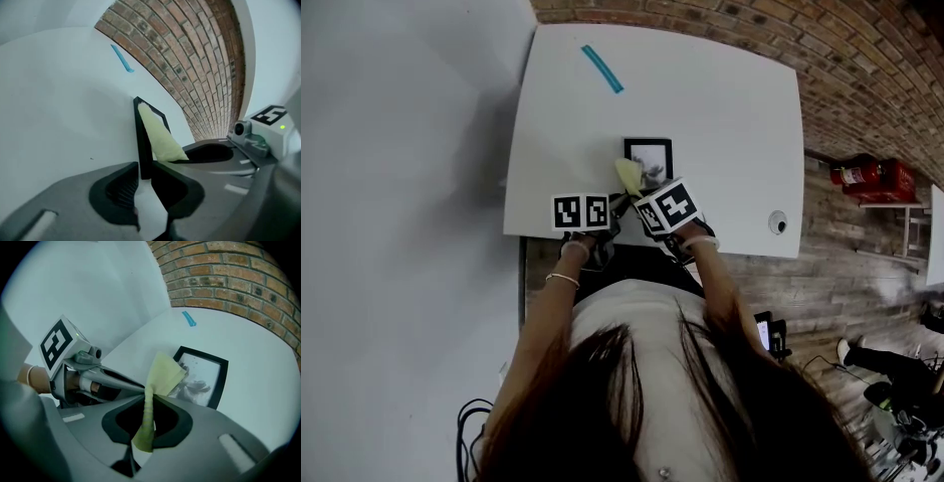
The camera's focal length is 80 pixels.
depth of the surface at <139, 194>
(a) 8 centimeters
(b) 2 centimeters
(c) 4 centimeters
Answer:
a
depth of the brick wall near <190, 46>
(a) 59 centimeters
(b) 37 centimeters
Answer:
b
depth of the surface at <163, 63>
(a) 26 centimeters
(b) 44 centimeters
(c) 9 centimeters
(d) 15 centimeters
Answer:
b
